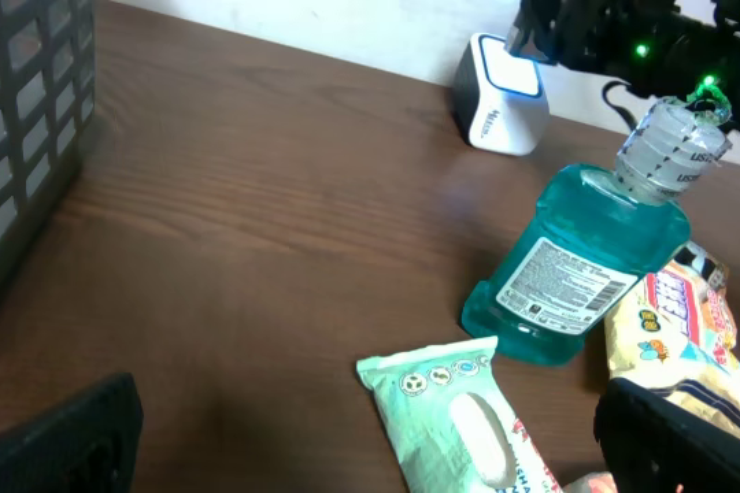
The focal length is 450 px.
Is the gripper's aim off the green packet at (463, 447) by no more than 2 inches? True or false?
false
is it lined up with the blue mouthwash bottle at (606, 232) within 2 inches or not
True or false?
false
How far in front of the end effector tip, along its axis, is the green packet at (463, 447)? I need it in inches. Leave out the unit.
2.8
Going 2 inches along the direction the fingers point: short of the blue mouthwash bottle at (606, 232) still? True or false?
true
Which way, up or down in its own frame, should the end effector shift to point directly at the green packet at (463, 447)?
down
